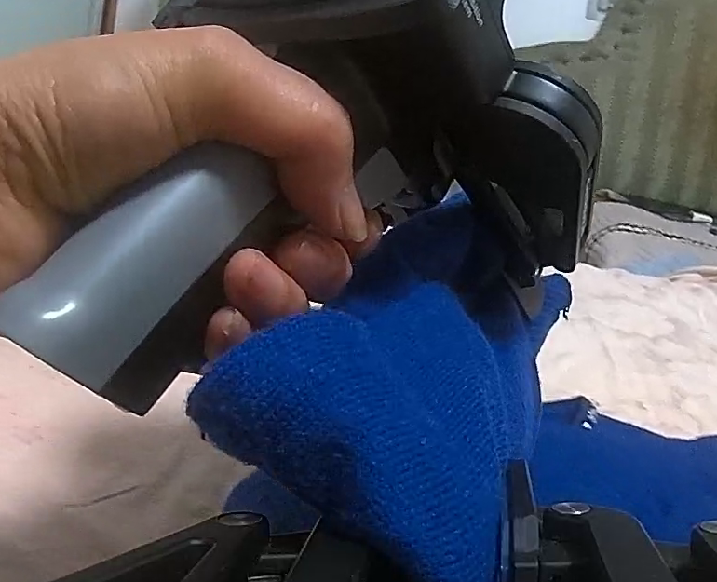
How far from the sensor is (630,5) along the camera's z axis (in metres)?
1.323

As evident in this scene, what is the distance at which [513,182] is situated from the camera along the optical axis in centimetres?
20.3

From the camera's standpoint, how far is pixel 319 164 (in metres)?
0.157

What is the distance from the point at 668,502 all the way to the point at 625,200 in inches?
48.96

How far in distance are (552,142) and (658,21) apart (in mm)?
1385

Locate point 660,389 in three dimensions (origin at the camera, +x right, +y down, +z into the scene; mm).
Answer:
(195, 65, 418)

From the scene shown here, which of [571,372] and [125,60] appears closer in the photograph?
[125,60]

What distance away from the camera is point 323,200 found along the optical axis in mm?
167

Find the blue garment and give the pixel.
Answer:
[401,422]

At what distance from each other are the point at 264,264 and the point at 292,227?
0.015 meters

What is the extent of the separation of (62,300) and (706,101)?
152.1 centimetres

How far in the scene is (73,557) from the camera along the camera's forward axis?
236mm

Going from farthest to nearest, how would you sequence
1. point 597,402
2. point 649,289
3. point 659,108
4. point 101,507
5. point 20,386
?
1. point 659,108
2. point 649,289
3. point 597,402
4. point 20,386
5. point 101,507

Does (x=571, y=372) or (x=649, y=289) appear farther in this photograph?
(x=649, y=289)

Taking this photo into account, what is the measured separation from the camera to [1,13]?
1.139 metres

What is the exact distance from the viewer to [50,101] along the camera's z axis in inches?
5.14

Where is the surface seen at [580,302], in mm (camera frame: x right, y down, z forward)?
(196, 10, 592)

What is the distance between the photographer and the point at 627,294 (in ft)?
2.054
